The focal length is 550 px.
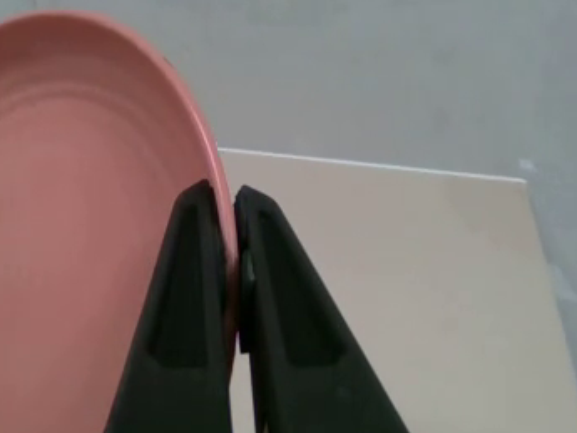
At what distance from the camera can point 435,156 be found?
2.254 ft

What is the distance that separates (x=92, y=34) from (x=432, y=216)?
0.519 m

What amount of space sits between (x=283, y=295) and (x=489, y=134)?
617 millimetres

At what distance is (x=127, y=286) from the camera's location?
0.453 feet

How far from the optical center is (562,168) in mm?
665

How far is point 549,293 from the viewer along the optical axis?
20.54 inches

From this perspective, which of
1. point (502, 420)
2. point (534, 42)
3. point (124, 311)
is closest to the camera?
point (124, 311)

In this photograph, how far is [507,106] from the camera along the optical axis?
63.6cm

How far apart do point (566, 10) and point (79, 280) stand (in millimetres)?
572

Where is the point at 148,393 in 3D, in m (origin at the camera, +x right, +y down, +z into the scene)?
(-0.019, 0.024, 0.070)

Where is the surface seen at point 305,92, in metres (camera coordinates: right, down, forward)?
(0.017, -0.149, 0.676)

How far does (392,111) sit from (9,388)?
58.0cm

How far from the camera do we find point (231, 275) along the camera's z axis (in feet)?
0.337

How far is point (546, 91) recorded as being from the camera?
0.619 metres

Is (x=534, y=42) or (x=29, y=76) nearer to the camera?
(x=29, y=76)

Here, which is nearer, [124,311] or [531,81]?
[124,311]

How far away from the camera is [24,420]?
144mm

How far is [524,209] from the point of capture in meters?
0.626

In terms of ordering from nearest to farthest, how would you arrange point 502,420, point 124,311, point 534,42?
1. point 124,311
2. point 502,420
3. point 534,42

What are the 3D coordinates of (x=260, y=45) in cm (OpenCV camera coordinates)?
(-3.6, -20.2, 65.3)

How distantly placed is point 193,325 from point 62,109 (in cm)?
9.8

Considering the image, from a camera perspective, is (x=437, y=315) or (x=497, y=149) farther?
(x=497, y=149)

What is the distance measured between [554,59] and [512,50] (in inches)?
1.55
